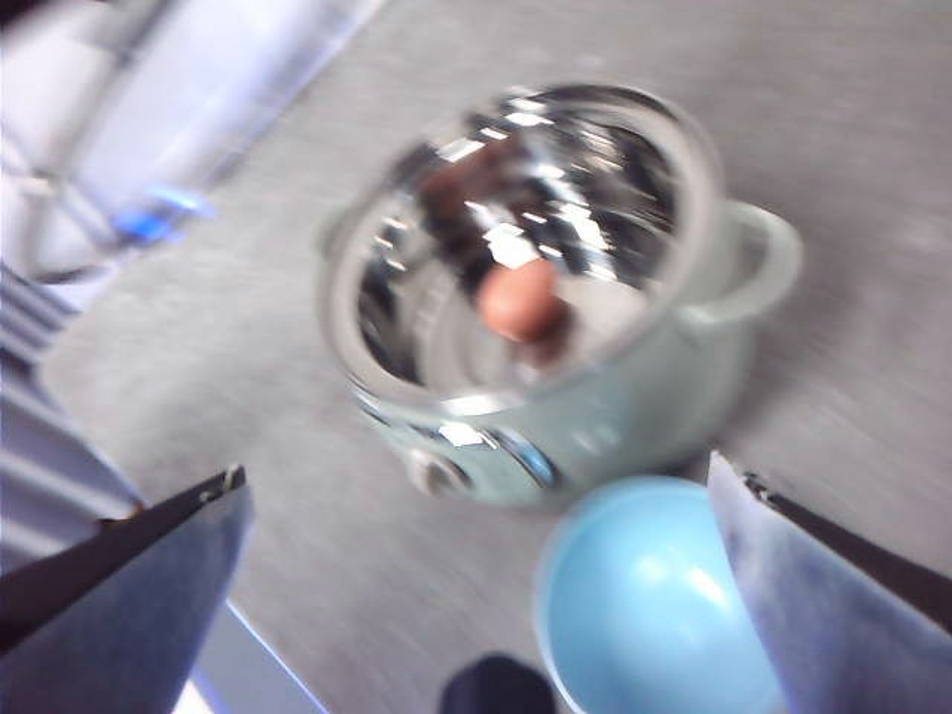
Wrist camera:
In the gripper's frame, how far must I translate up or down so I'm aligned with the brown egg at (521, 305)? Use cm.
The up/down offset of the brown egg at (521, 305) from the tool axis, in the tool frame, is 5 centimeters down.
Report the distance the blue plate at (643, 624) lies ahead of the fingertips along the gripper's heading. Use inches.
About 6 inches along the axis.
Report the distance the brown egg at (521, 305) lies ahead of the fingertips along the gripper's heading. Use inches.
About 11 inches along the axis.
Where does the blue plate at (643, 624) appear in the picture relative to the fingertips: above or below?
The blue plate at (643, 624) appears below the fingertips in the picture.
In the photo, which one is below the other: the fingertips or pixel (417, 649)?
Pixel (417, 649) appears below the fingertips in the photo.
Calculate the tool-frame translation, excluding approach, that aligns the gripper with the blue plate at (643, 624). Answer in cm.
Move the gripper 8 centimeters right and 19 centimeters down.
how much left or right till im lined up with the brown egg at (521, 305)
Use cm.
2 centimeters right or so.
